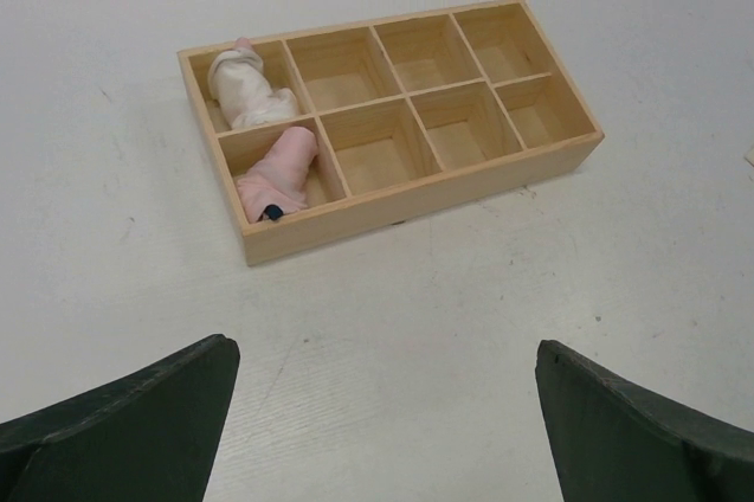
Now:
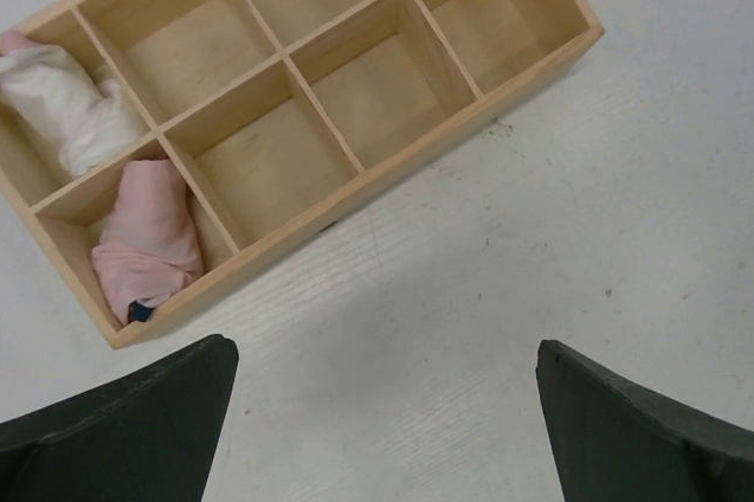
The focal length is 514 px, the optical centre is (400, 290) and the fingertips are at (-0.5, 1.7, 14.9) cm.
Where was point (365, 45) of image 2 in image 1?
[447, 120]
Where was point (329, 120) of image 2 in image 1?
[428, 137]
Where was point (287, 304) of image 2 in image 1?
[358, 267]
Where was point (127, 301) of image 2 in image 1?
[265, 204]
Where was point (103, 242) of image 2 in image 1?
[248, 175]
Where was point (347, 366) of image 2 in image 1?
[394, 324]
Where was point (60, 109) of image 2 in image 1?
[251, 91]
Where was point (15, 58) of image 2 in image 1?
[240, 52]
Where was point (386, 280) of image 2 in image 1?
[435, 269]
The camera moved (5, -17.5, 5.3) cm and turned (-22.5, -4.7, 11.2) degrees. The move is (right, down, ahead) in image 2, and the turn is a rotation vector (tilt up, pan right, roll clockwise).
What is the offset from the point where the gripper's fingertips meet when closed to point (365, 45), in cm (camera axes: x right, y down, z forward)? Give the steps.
Match in image 1: (447, 120)
Lens distortion: small
With the camera's turn undone = (447, 120) rotated by (22.5, 4.7, -11.2) degrees = (441, -169)
Parallax in y = -169 - 45 = -214 px
Pixels from centre = -169 - 290 = -459 px
Depth = (focal length · move down - pixels from centre · move ahead) / parallax = (514 · (-17.5) - (-459) · 5.3) / (-214) = (-8995 - (-2432.7)) / (-214) = -6562.3 / (-214) = 30.7 cm
Right of the camera = (x - centre x) · depth / focal length = (365 - 400) · 30.7 / 514 = -2.1 cm
Down from the camera = (y - centre y) · depth / focal length = (45 - 290) · 30.7 / 514 = -14.6 cm
Offset = (right, down, depth) - fingertips = (-2.1, -14.6, 30.7) - (-0.5, 1.7, 14.9) = (-1.6, -16.3, 15.8) cm
Is that point where the fingertips would close? no
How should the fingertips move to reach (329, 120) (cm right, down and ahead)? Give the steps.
Match in image 1: (428, 137)
Lens distortion: small
With the camera's turn undone = (428, 137) rotated by (22.5, 4.7, -11.2) degrees = (422, -136)
Parallax in y = -136 - 120 = -256 px
Pixels from centre = -136 - 290 = -426 px
Depth = (focal length · move down - pixels from centre · move ahead) / parallax = (514 · (-17.5) - (-426) · 5.3) / (-256) = (-8995 - (-2257.8)) / (-256) = -6737.2 / (-256) = 26.3 cm
Right of the camera = (x - centre x) · depth / focal length = (329 - 400) · 26.3 / 514 = -3.6 cm
Down from the camera = (y - centre y) · depth / focal length = (120 - 290) · 26.3 / 514 = -8.7 cm
Offset = (right, down, depth) - fingertips = (-3.6, -8.7, 26.3) - (-0.5, 1.7, 14.9) = (-3.1, -10.4, 11.4) cm
Is that point where the fingertips would close? no
